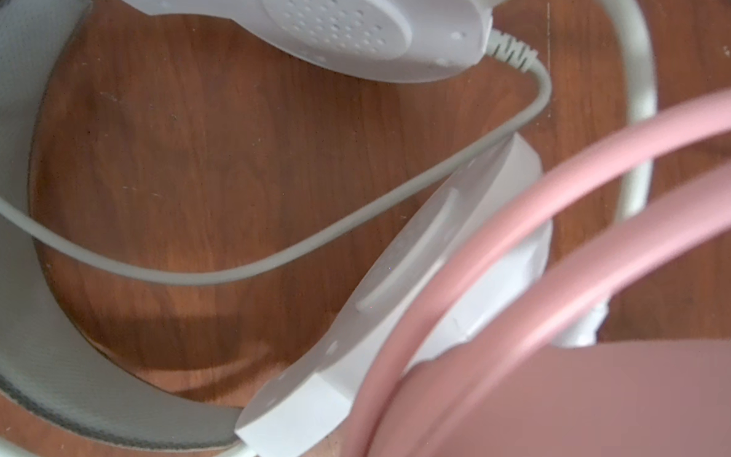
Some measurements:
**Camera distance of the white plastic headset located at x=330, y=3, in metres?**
0.132 metres.

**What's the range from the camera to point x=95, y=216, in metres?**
0.176 metres.

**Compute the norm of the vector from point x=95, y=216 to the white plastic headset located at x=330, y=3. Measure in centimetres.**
12.9 centimetres.

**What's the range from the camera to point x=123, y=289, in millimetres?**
177 millimetres.

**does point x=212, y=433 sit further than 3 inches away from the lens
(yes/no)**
Yes.

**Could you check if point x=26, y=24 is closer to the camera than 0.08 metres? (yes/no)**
No.

